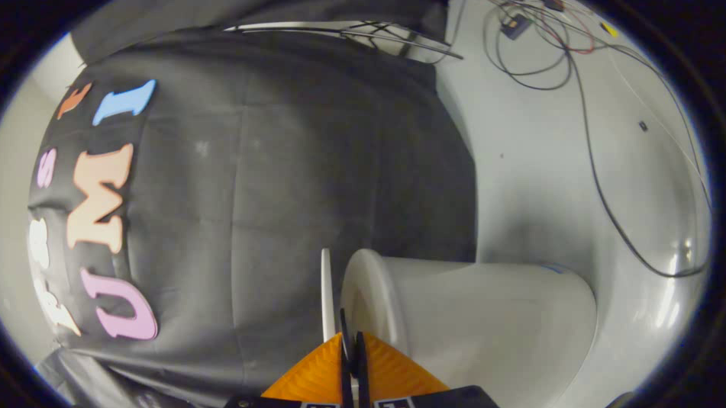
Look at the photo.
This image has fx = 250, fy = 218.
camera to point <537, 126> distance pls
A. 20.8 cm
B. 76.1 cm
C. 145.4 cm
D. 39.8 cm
D
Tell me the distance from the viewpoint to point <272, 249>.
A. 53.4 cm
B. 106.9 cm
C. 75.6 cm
A
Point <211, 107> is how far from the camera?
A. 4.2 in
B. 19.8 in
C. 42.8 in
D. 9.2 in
B
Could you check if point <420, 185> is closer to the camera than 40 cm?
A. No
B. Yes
A
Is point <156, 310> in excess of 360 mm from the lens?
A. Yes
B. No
A
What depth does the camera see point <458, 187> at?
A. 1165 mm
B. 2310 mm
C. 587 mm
C
